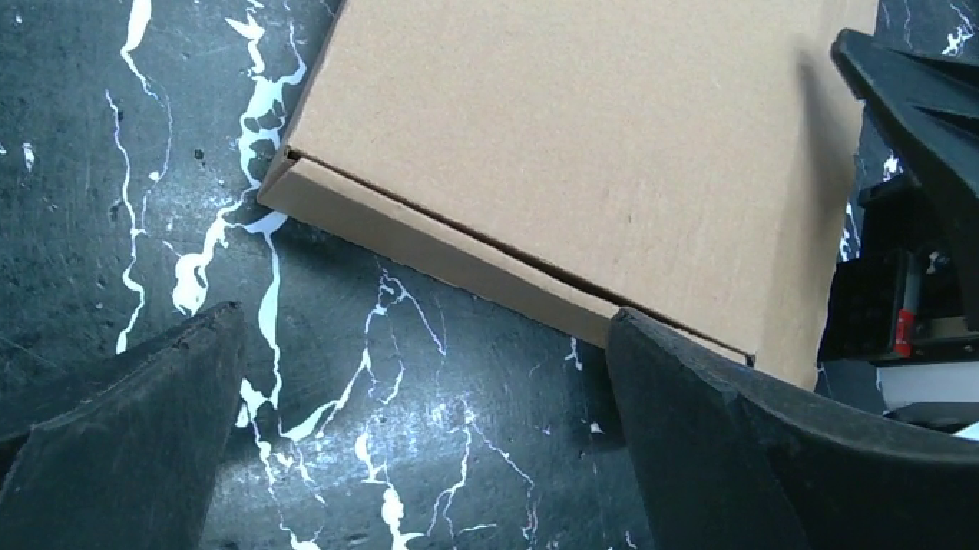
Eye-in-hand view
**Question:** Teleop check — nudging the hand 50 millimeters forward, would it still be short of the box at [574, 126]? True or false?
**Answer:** true

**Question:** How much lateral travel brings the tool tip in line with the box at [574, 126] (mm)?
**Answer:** right: 49 millimeters

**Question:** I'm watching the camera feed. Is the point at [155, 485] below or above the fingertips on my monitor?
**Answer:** below

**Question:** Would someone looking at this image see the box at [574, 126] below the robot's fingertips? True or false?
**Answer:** false

